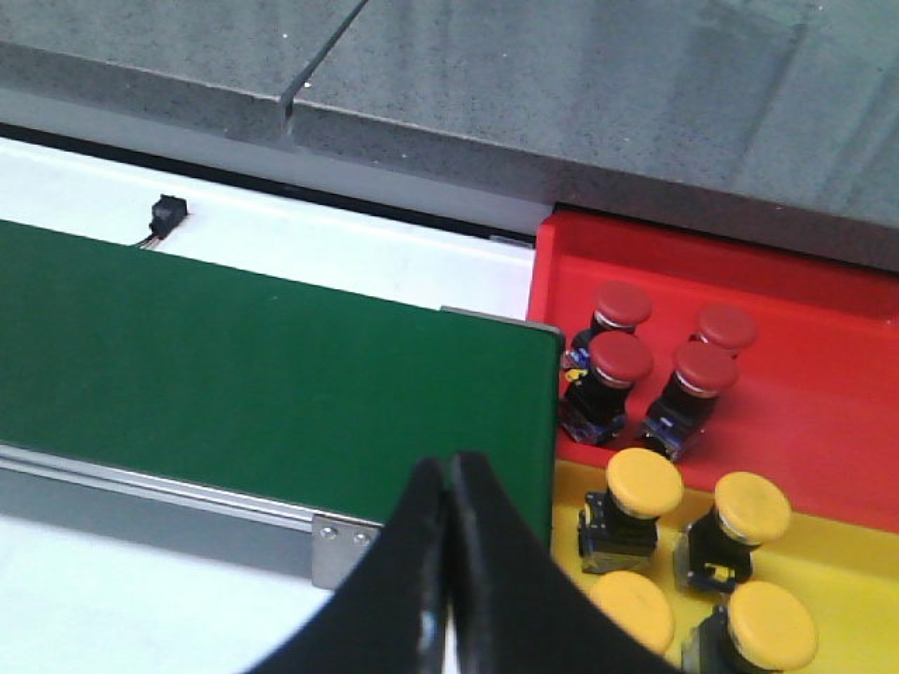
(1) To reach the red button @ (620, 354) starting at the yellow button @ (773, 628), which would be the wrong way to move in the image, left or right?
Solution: right
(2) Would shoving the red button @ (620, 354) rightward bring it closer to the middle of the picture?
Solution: no
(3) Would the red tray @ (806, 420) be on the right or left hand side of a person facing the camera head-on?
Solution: left
